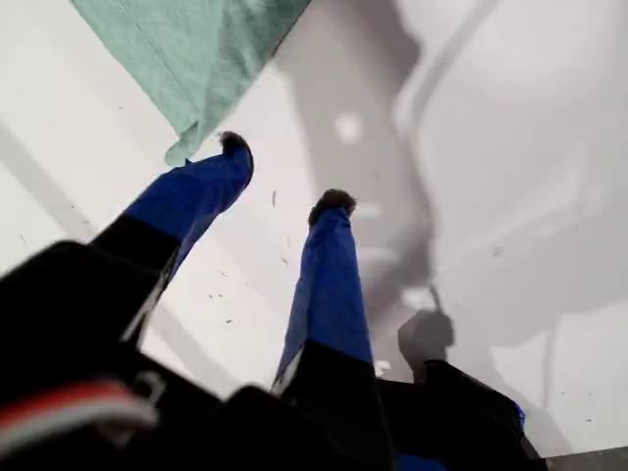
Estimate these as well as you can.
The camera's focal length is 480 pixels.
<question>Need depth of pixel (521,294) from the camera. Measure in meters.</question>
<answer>It's roughly 0.282 m from the lens.</answer>
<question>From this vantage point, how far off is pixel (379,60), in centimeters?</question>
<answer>Somewhere near 23.6 cm.</answer>
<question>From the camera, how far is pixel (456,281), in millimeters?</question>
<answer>Approximately 290 mm.</answer>
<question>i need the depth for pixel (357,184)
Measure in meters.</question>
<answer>I'd say 0.275 m.</answer>
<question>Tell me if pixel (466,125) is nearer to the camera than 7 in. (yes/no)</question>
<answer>no</answer>
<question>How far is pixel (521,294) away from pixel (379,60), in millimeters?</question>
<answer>Close to 157 mm.</answer>
